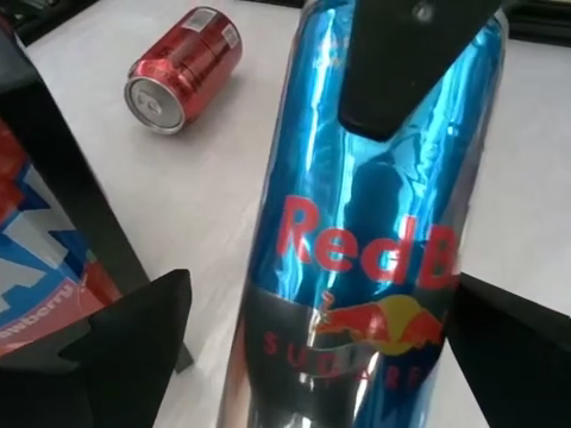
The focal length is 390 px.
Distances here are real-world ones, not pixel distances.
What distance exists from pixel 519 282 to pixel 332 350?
0.23 m

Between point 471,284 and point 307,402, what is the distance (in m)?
0.05

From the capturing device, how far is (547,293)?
0.813ft

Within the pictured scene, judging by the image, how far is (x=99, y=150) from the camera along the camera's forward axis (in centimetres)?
33.6

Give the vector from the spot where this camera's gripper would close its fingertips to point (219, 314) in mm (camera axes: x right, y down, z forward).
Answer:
(-49, 43, 130)

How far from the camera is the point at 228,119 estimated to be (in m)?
0.36

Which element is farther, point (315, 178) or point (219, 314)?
point (219, 314)

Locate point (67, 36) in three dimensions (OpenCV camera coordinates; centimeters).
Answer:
(-27.1, -22.1, 46.8)

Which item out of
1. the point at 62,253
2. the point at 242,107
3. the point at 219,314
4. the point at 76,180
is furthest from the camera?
the point at 242,107

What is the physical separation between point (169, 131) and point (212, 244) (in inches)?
4.79

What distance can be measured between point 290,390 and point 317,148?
0.05 meters

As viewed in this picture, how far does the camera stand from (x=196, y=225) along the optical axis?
0.930ft

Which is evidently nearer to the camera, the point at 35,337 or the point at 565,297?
the point at 35,337

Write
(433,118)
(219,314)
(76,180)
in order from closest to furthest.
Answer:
(433,118) < (76,180) < (219,314)

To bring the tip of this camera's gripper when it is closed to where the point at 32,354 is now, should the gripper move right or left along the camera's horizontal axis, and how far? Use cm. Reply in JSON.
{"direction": "left", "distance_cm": 4.7}

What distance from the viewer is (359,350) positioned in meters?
0.08

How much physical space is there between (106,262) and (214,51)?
10.68 inches

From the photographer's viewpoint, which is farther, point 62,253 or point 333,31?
point 62,253

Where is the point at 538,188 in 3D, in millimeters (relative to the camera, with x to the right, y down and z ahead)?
(198, -20, 305)

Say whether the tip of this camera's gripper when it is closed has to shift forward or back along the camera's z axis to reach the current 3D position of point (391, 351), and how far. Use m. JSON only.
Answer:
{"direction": "back", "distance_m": 0.030}

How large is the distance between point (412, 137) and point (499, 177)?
0.28m

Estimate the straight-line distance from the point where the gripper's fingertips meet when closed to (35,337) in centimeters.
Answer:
9.6

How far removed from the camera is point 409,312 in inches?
3.14

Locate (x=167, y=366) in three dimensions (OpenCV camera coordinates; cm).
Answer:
(-2.8, 3.6, 8.8)

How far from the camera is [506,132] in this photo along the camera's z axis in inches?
13.71

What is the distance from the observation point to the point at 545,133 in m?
0.35

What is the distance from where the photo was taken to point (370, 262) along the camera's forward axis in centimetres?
7.9
